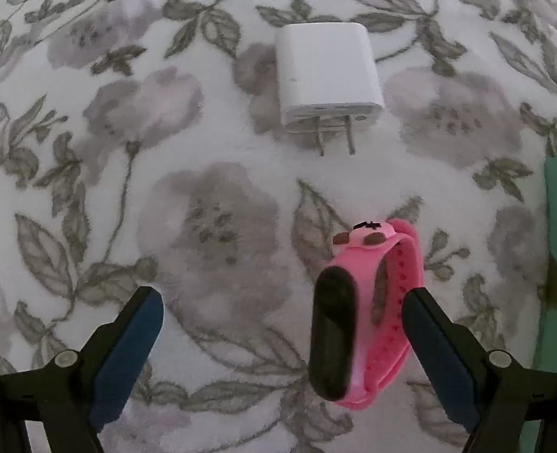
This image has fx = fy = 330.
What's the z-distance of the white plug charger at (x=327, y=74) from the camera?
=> I'd estimate 0.117 m.
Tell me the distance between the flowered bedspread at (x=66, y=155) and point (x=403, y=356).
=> They're about 0.182 m apart.
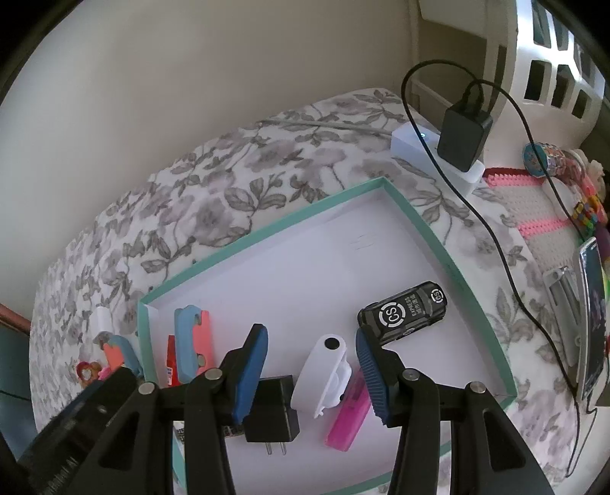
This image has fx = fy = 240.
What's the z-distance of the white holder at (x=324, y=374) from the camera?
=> I'd estimate 0.130 m.
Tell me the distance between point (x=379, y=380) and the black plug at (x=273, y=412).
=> They're about 0.104 m apart.
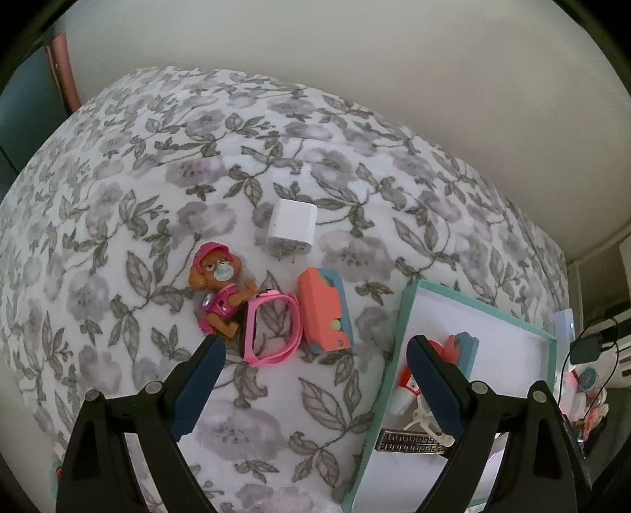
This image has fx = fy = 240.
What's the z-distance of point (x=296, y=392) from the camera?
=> I'd estimate 0.183 m.
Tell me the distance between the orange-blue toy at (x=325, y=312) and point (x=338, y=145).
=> They're about 0.230 m apart.
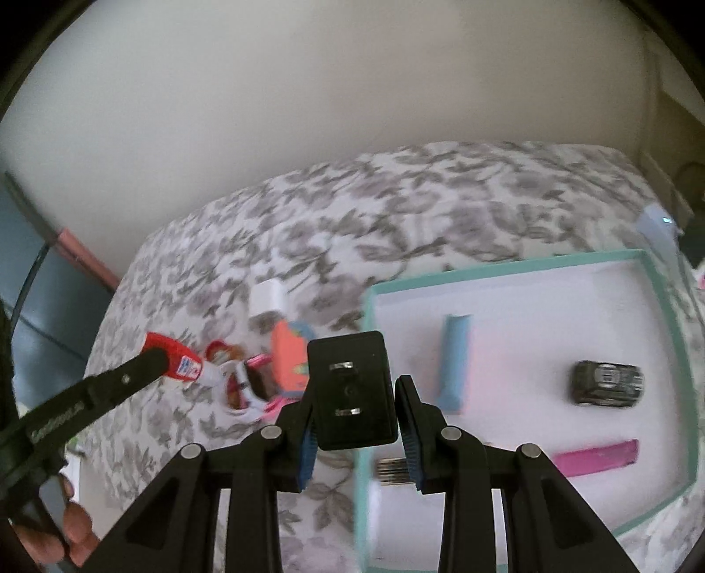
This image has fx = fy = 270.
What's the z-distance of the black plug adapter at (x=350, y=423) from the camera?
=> I'd estimate 0.079 m.
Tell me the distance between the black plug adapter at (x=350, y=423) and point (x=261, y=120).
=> They're about 0.542 m apart.
